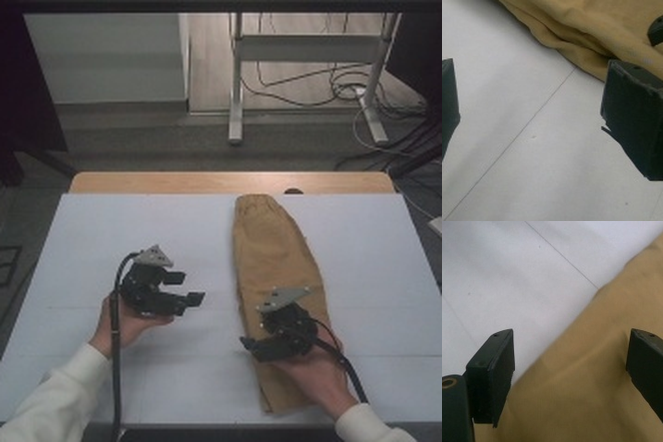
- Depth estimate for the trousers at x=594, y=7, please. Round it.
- It's about 23 cm away.
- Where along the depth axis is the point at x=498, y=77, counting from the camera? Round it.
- 18 cm, roughly.
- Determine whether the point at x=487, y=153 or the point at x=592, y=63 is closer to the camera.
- Closer: the point at x=487, y=153
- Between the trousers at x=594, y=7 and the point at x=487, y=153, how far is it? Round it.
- My estimate is 16 cm.
